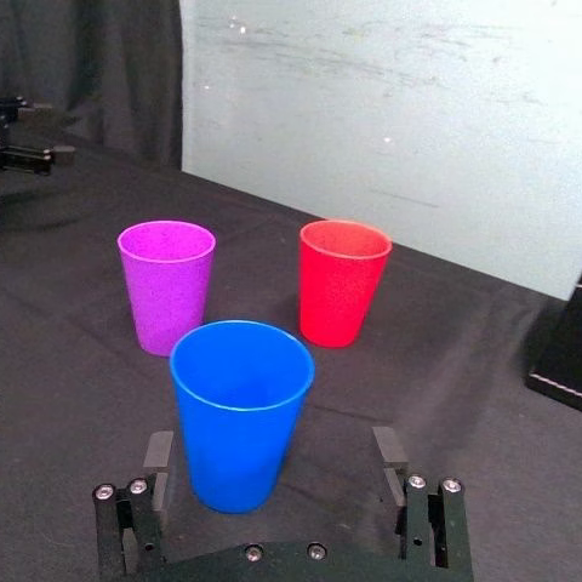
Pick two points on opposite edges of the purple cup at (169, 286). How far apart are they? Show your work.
True size ≈ 5.4 cm
Endpoints: (128, 295), (209, 278)
Size in pixels = sqrt((209 - 128)^2 + (295 - 278)^2) = 83 px
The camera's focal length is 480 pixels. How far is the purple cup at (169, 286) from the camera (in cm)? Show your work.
Distance = focal length * true size / size in pixels = 480 * 5.4 / 83 = 31.2 cm
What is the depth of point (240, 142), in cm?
97.0
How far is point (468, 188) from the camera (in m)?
0.737
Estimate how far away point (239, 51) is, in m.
0.894
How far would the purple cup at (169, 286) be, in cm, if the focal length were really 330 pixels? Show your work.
Distance = focal length * true size / size in pixels = 330 * 5.4 / 83 = 21.5 cm
